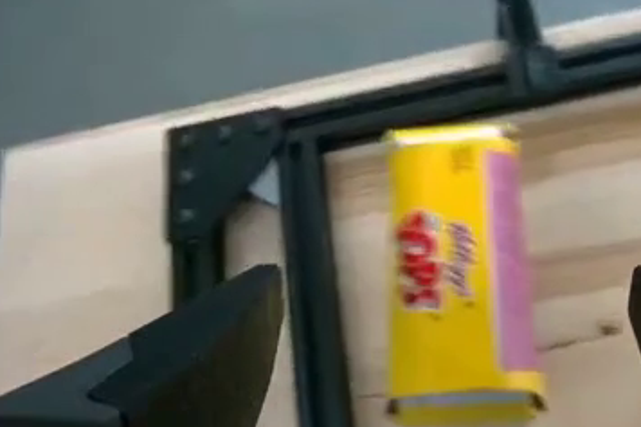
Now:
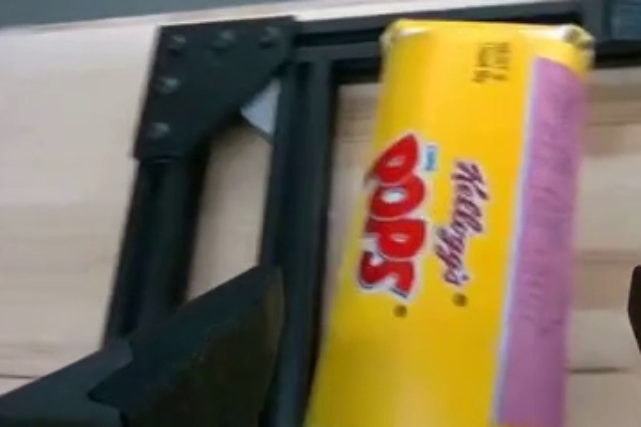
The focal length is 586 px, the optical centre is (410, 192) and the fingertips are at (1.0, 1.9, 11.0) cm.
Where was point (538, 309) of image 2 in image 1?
[514, 303]
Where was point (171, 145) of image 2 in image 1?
[198, 226]
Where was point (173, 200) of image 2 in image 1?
[206, 271]
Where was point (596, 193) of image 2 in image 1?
[537, 210]
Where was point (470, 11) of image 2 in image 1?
[419, 85]
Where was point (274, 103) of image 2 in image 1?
[276, 179]
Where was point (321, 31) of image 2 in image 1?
[303, 115]
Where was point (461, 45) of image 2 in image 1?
[440, 151]
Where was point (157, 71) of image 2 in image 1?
[174, 167]
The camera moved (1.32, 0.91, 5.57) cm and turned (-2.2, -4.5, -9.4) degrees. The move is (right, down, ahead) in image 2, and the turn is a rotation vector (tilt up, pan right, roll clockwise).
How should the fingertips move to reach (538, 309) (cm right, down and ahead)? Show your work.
Same point in image 1: (514, 303)
Lens distortion: small
Corrected for the turn = (514, 303) rotated by (2.2, 4.5, 9.4) degrees = (543, 301)
Disparity in y = 301 − 309 = -8 px, too small to triangulate
Depth ≈ 7.7 cm
Right of the camera = (x − centre x) × depth ÷ focal length = (538 − 410) × 7.7 ÷ 586 = 1.7 cm
Down from the camera = (y − centre y) × depth ÷ focal length = (309 − 192) × 7.7 ÷ 586 = 1.5 cm
From the fingertips = (right, down, depth) − fingertips = (1.7, 1.5, 7.7) − (1.0, 1.9, 11.0) = (0.7, -0.4, -3.3) cm
Between the fingers? maybe
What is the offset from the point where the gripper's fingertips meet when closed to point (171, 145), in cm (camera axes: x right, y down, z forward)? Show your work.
Same point in image 1: (198, 226)
Lens distortion: small
Corrected for the turn = (198, 226) rotated by (2.2, 4.5, 9.4) degrees = (248, 173)
Disparity in x = 248 − 171 = 77 px
Pixels from centre = 248 − 410 = -162 px
Depth = (focal length × move right − pixels from centre × move ahead) ÷ disparity = (586 × 1.32 − (-162) × 5.57) ÷ 77 = (773.52 − (-902.34)) ÷ 77 = 1675.86 ÷ 77 = 21.8 cm
Right of the camera = (x − centre x) × depth ÷ focal length = (171 − 410) × 21.8 ÷ 586 = -8.9 cm
Down from the camera = (y − centre y) × depth ÷ focal length = (145 − 192) × 21.8 ÷ 586 = -1.7 cm
From the fingertips = (right, down, depth) − fingertips = (-8.9, -1.7, 21.8) − (1.0, 1.9, 11.0) = (-9.9, -3.6, 10.8) cm
Between the fingers? no
